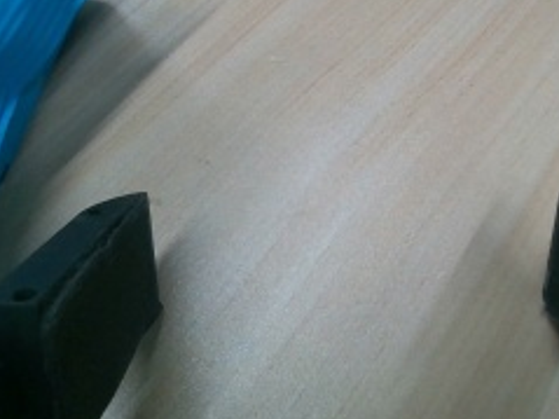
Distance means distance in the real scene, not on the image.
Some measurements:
distance from the point at column 354, row 286 to the point at column 377, row 279? Answer in a sentence.
Going straight from the point at column 354, row 286 to the point at column 377, row 279 covers 0.5 centimetres.
Which has the lower depth value, the point at column 354, row 286 or the point at column 370, row 29? Answer in a sentence.
Between the point at column 354, row 286 and the point at column 370, row 29, the one that comes first in depth is the point at column 354, row 286.
What depth would a depth sensor at the camera report for the point at column 57, row 33? Answer in a sentence.
The camera sees the point at column 57, row 33 at a depth of 10.8 centimetres.
what depth is the point at column 497, row 197 at
Answer in a sentence.
The distance between the lens and the point at column 497, row 197 is 11.2 centimetres.
which one closer to camera, the point at column 377, row 279 or the point at column 466, row 80? Answer in a sentence.
Looking at the point at column 377, row 279 and the point at column 466, row 80, the camera sits closer to the point at column 377, row 279.
So how far away from us is the point at column 204, row 118 in this picture? Answer in a sentence.
From the viewpoint of this photo, the point at column 204, row 118 is 12.5 centimetres away.
